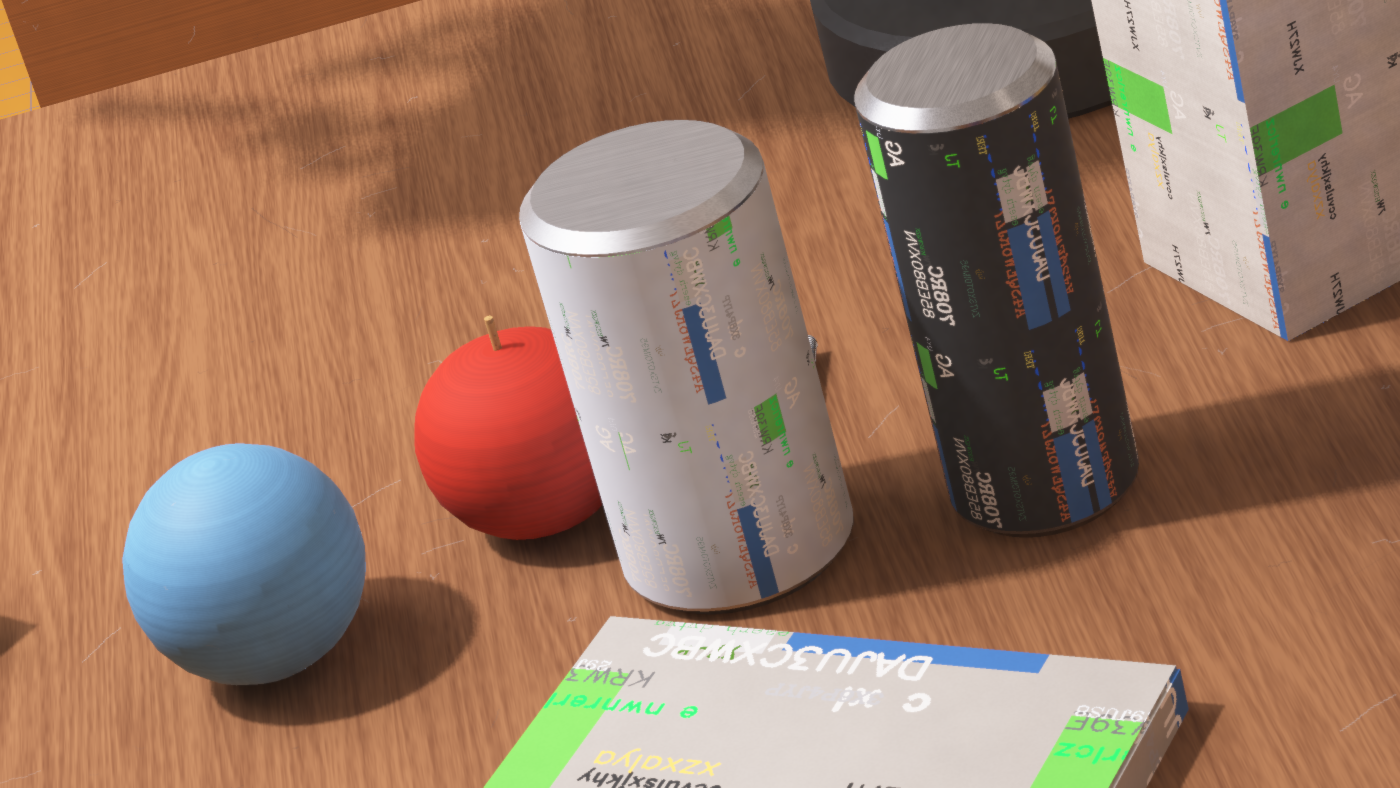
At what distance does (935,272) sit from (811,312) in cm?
17.6

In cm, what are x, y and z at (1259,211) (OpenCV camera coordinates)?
(15.7, -5.1, 107.6)

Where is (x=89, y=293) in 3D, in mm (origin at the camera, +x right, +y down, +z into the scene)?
(-206, -34, 1299)

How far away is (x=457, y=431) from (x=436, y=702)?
7.9cm

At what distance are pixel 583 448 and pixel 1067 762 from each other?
0.652 ft

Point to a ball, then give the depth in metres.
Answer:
[244,564], 1.028 metres

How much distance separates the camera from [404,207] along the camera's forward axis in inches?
51.11

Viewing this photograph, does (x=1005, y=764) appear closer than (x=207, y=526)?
Yes

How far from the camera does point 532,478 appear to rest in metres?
1.068

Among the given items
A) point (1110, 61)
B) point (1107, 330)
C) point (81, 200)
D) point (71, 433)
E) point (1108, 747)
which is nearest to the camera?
point (1108, 747)

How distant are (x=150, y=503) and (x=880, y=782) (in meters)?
0.229

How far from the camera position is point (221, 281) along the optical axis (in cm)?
128.4

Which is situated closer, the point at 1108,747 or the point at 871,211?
the point at 1108,747

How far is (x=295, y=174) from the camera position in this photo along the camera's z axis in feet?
4.394

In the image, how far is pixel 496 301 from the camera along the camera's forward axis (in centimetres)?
122.7

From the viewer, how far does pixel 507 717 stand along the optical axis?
1.029m

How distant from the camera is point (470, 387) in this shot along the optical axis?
107.3cm

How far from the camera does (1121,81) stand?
111.3 cm
